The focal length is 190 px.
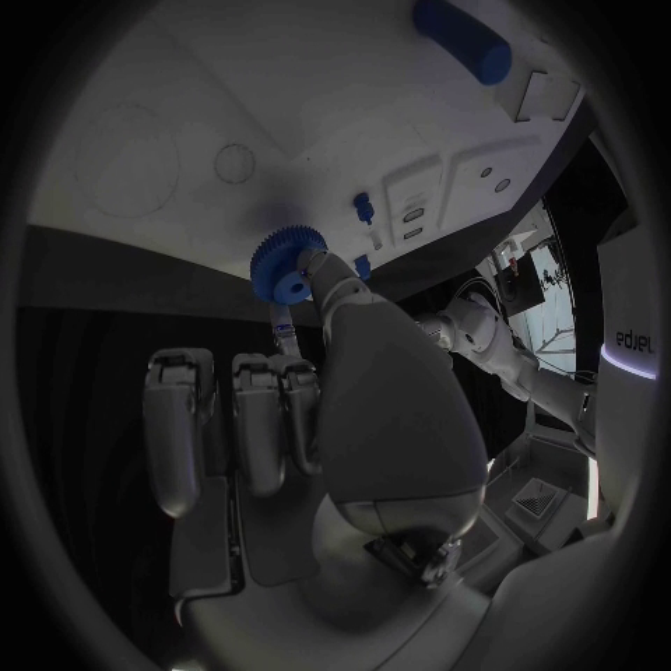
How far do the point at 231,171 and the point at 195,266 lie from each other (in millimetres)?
95

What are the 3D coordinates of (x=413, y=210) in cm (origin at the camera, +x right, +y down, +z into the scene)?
(8.2, -9.9, 16.1)

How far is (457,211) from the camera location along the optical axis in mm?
179

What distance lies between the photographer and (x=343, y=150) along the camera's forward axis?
0.309 feet

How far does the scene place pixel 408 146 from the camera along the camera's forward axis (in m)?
0.098

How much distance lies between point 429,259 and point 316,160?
1.038ft

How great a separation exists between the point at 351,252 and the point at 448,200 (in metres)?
0.122

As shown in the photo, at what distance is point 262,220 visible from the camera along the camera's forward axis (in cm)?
12.7

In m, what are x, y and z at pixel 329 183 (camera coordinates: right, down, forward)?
(-0.001, -0.086, 0.117)

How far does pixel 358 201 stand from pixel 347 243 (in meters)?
0.064

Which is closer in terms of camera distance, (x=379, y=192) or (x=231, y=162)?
(x=231, y=162)

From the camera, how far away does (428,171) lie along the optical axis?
0.117 meters

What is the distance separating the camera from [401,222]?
0.177m

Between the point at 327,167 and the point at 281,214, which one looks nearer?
the point at 327,167

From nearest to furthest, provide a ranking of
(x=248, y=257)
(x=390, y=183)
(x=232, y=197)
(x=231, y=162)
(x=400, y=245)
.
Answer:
(x=231, y=162), (x=232, y=197), (x=390, y=183), (x=248, y=257), (x=400, y=245)

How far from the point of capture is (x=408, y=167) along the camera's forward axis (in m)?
0.115

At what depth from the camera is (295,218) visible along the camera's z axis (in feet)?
0.458

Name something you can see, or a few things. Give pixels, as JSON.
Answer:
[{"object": "gear", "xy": [287, 264]}]
